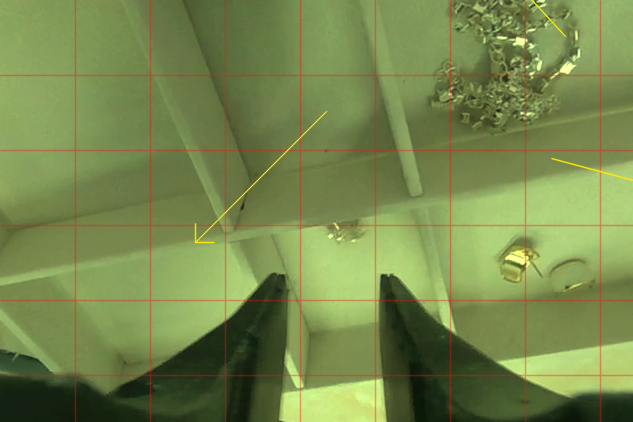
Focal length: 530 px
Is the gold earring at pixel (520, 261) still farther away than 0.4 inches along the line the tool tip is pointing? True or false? True
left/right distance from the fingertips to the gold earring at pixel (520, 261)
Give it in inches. Right by 2.7 inches
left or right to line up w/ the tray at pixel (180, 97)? Left
